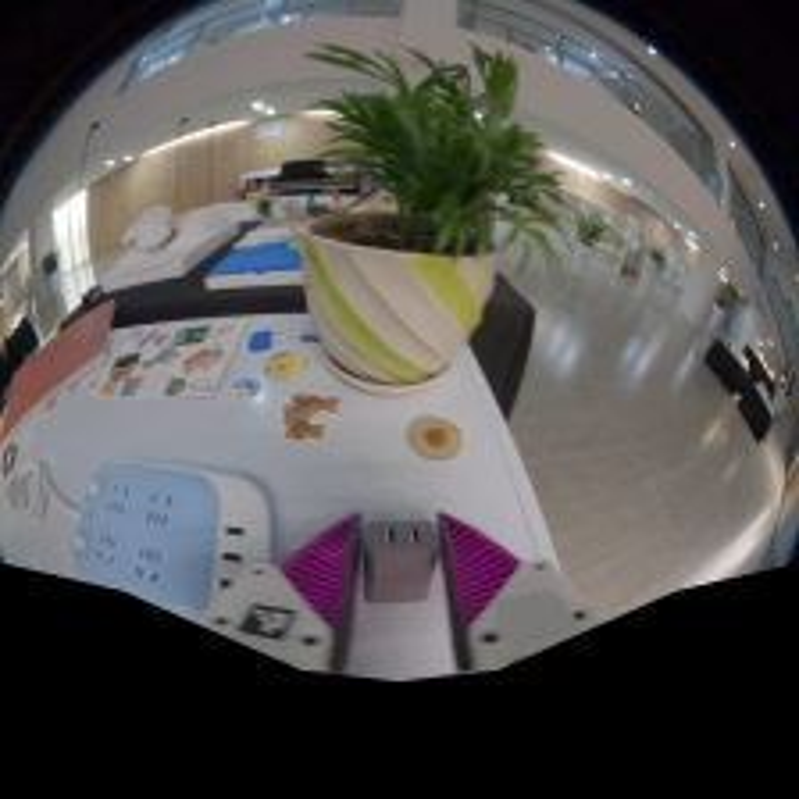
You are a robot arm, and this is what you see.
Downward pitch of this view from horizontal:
43 degrees
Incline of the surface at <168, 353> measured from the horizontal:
1 degree
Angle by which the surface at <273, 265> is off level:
2 degrees
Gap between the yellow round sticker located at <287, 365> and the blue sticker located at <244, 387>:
0.019 meters
